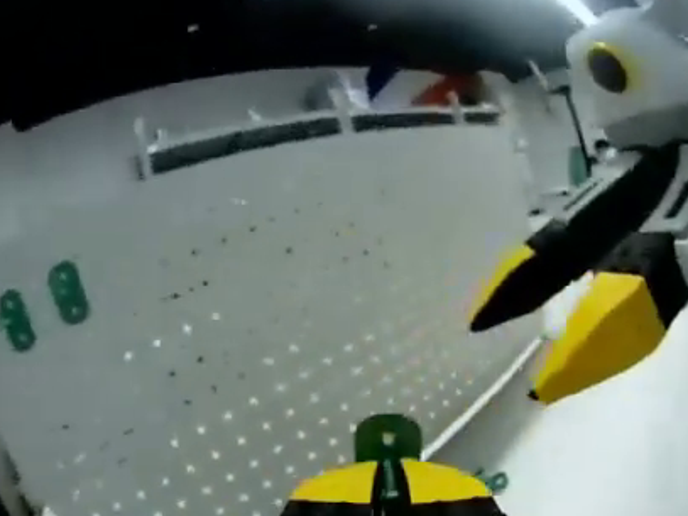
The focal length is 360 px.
Input: I want to know how far the point at (482, 234) is from the camera. In cm, please. No need to be exact. Tell me briefly.
Output: It's about 46 cm away.
Input: Is the point at (291, 241) more than 20 cm from where the picture was taken?
Output: Yep.
Input: Please determine whether the point at (349, 78) is closer to the camera than the point at (624, 467).
Output: Nope.
Input: is the point at (109, 371) nearer to camera compared to the point at (646, 391)
Output: Yep.
Input: I need the actual distance from the point at (109, 371) to the point at (349, 78), not the on-screen one. In cm, please. No need to be exact. Tell me briefly.
Output: About 308 cm, straight-line.
Input: How far from the point at (646, 391) is the point at (482, 234), in cm? No need to be exact. Tell me briefly.
Output: They're about 31 cm apart.
Input: How far do you reckon the point at (291, 241) is from the point at (624, 467), in cm? No need to be exact. Tell me briefly.
Output: About 40 cm.
